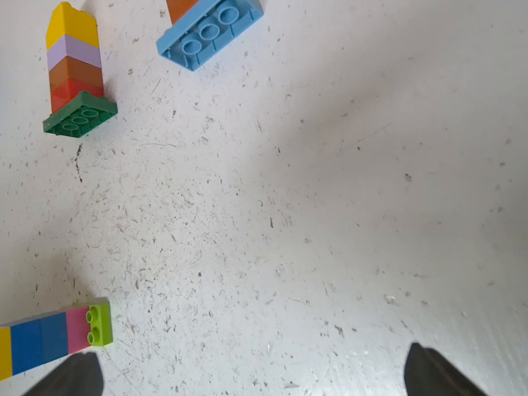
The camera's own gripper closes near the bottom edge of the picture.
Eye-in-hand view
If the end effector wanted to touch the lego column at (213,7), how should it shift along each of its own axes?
Left: 2.2 cm, up: 9.5 cm, forward: 14.8 cm

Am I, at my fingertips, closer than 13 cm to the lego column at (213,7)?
No

